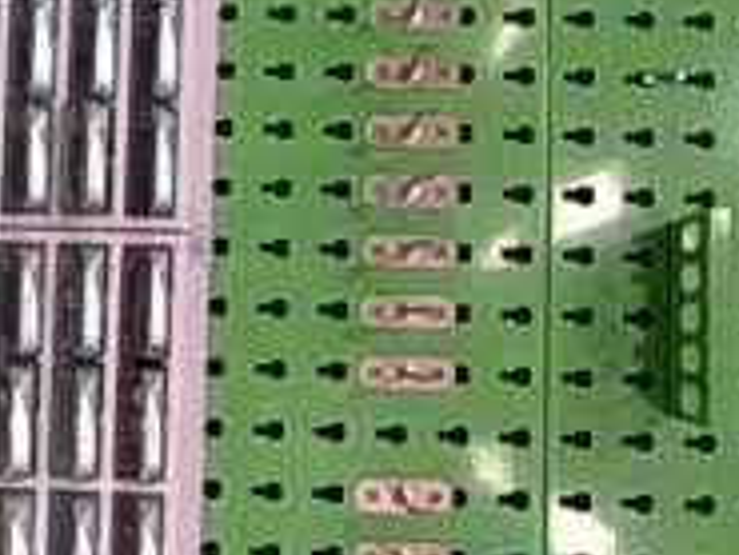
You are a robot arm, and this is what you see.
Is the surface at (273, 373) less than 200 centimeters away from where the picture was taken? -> Yes
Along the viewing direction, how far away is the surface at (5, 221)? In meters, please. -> The surface at (5, 221) appears at a camera distance of 0.541 meters.
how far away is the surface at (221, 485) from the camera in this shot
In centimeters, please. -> In camera coordinates, the surface at (221, 485) has a depth of 69.2 centimeters.
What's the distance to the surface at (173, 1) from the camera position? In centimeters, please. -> The surface at (173, 1) appears at a camera distance of 56.1 centimeters.
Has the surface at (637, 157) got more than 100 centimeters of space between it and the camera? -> No
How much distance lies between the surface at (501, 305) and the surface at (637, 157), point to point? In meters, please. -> The surface at (501, 305) and the surface at (637, 157) are 0.165 meters apart.
